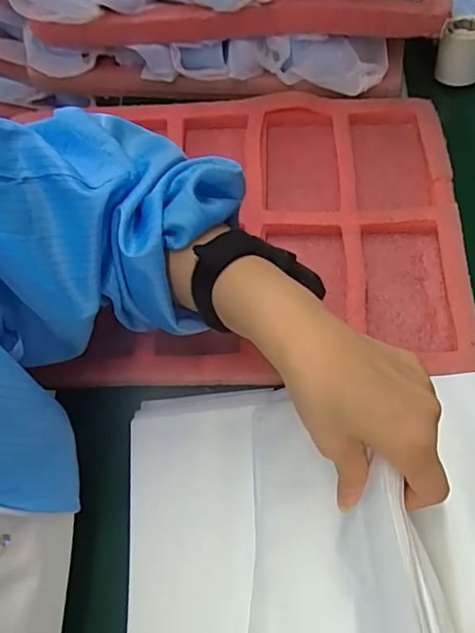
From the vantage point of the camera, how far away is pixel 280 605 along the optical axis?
0.333 m

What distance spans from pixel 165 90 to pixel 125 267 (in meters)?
0.372

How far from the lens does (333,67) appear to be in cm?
58.1

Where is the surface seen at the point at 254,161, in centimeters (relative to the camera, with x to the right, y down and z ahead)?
(1.9, -16.1, 56.0)

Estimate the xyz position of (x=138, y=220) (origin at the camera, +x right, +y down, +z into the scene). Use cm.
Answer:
(-6.1, -6.0, 33.9)

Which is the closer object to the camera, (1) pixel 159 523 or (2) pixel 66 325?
(2) pixel 66 325

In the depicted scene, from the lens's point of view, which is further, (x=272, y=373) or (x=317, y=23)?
(x=317, y=23)

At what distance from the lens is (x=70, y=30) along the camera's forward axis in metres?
0.569

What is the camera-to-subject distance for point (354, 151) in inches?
22.20

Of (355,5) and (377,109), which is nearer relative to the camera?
(355,5)

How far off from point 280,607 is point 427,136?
18.97 inches

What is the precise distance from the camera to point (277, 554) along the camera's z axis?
0.351 m

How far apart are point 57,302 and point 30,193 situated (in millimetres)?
65

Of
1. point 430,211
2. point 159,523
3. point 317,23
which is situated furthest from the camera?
point 317,23

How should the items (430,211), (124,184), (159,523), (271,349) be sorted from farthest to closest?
(430,211) > (159,523) > (124,184) > (271,349)

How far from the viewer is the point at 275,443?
38.3cm

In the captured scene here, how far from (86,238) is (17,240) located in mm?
38

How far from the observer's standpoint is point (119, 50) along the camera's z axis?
60.1cm

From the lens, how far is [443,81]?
0.628m

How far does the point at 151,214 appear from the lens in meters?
0.333

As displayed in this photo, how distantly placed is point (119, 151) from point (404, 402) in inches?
9.36

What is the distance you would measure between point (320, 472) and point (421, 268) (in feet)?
0.744

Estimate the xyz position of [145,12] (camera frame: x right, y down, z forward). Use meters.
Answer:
(-0.090, -0.306, 0.558)
